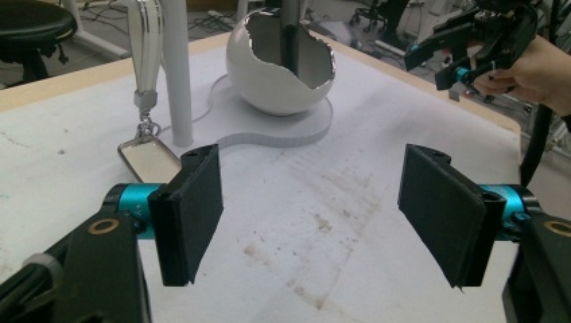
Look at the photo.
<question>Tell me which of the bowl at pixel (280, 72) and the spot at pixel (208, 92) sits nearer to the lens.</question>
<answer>bowl at pixel (280, 72)</answer>
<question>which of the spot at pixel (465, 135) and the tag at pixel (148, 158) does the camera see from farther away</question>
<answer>spot at pixel (465, 135)</answer>
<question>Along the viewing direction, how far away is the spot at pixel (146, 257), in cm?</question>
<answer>21.9</answer>
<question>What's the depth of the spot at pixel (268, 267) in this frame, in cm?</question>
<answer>23.4</answer>
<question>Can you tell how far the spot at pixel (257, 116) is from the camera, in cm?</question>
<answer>36.1</answer>
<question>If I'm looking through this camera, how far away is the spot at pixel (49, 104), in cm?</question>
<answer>32.3</answer>
